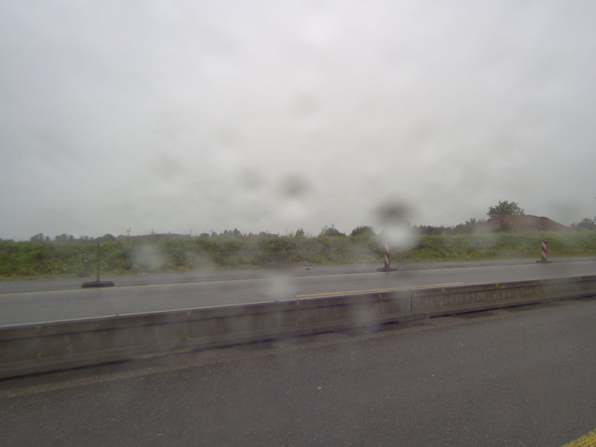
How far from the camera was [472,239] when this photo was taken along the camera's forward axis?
31293mm

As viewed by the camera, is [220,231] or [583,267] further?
[220,231]

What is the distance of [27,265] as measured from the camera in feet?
51.5

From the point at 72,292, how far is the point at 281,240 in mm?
14856

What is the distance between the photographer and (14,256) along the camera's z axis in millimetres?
16634

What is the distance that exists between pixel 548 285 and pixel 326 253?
54.4 feet

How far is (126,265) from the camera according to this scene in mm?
18157

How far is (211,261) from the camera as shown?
1952cm

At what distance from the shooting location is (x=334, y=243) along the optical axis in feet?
81.1

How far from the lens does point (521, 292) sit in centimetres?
780

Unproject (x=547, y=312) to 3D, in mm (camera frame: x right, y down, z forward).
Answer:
(4577, 1574, 6919)

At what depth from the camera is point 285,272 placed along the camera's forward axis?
44.3 ft

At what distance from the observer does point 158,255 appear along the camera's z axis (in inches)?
751

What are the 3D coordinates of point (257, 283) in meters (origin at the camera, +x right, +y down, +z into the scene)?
(-1.11, 1.58, 10.58)

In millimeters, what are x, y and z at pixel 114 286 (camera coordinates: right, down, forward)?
(-4841, 1598, 10311)

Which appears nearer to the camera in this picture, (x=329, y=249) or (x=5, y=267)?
(x=5, y=267)

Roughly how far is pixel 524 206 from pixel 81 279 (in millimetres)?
21162

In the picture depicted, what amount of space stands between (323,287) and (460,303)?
375 cm

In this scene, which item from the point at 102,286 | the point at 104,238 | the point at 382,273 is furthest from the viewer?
the point at 104,238

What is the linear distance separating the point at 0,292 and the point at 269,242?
572 inches

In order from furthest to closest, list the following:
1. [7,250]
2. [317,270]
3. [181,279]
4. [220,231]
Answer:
[220,231] → [7,250] → [317,270] → [181,279]

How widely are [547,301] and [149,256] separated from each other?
16.7 meters

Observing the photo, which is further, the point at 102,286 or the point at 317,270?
the point at 317,270
